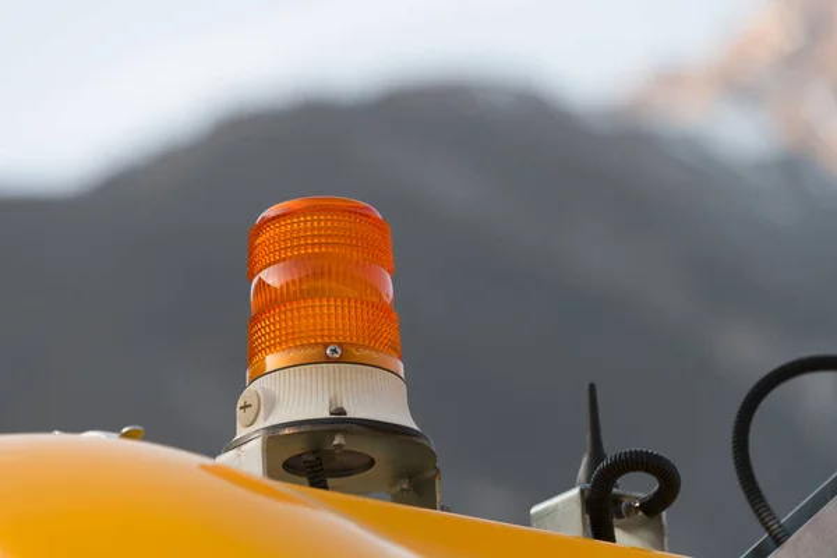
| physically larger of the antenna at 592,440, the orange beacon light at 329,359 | the orange beacon light |
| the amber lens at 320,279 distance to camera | 1.73 m |
